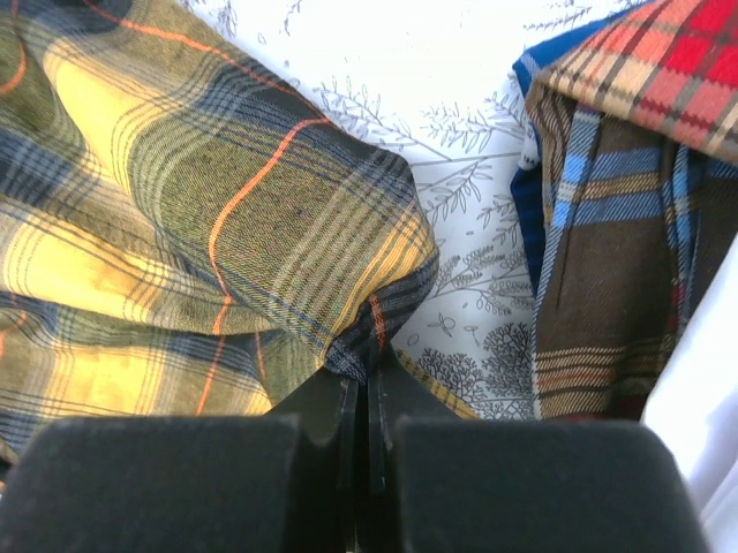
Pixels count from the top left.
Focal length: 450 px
Q1. Kindly provide the distance between the red-and-brown plaid garment seen at column 623, row 230 and the spot at pixel column 204, row 343. Round it. Say it as you would aloud.
A1. Eighteen centimetres.

Q2. Could you estimate how far the spot at pixel column 662, row 309 is from the camera? Round it. Say it as you would aloud.
A2. Fourteen centimetres.

Q3. Range to the cloth seen at column 369, row 346? Round it. Say it as you would aloud.
A3. Twelve centimetres.

Q4. From the spot at pixel column 317, row 186, how far is the cloth seen at column 369, row 346? Round it. Say it as you would aloud.
A4. Five centimetres.

Q5. From this vantage point, how far off is the red-and-brown plaid garment seen at column 623, row 230? Round it. Say it as you would aloud.
A5. Thirteen centimetres.

Q6. Tell me the distance from the camera to the spot at pixel column 317, row 186. Round it. Say it as you would aloud.
A6. Fourteen centimetres.

